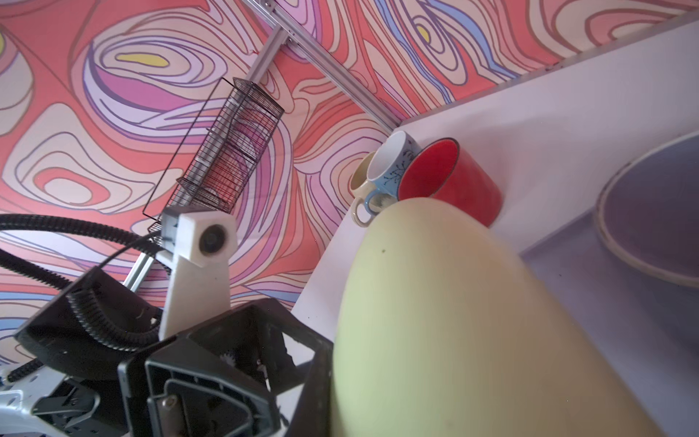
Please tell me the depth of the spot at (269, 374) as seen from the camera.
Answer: 18.4 cm
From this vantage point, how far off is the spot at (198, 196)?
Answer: 59.6 cm
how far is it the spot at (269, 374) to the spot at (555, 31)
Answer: 48.9 cm
